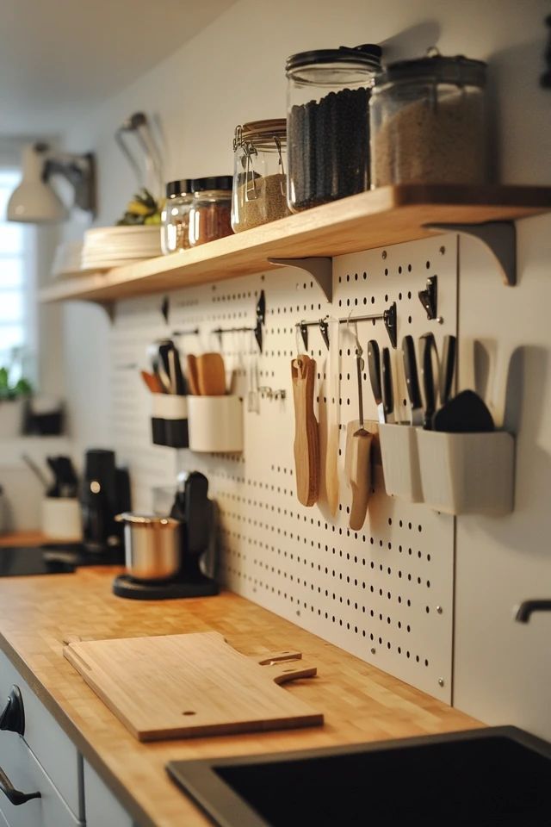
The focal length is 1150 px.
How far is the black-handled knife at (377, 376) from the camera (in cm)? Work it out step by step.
Edge pixels: (371, 340), (379, 423)
True size parallel to the image plane: about 14.0 cm
Apparent size = sqrt((379 - 371)^2 + (423 - 340)^2) = 83 px
Distance = focal length * true size / apparent size = 1150 * 14.0 / 83 = 194.0 cm
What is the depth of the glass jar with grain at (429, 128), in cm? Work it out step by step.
Edge pixels: (431, 54), (431, 185)
True size parallel to the image plane: about 17.6 cm
Apparent size = 185 - 54 = 131 px
Distance = focal length * true size / apparent size = 1150 * 17.6 / 131 = 154.5 cm
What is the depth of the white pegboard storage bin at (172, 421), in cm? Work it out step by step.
Edge pixels: (168, 394), (170, 448)
True size parallel to the image plane: about 13.9 cm
Apparent size = sqrt((170 - 168)^2 + (448 - 394)^2) = 54 px
Distance = focal length * true size / apparent size = 1150 * 13.9 / 54 = 296.0 cm
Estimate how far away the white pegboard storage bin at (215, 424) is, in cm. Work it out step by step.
Edge pixels: (215, 396), (215, 454)
True size parallel to the image plane: about 13.8 cm
Apparent size = 454 - 396 = 58 px
Distance = focal length * true size / apparent size = 1150 * 13.8 / 58 = 273.6 cm
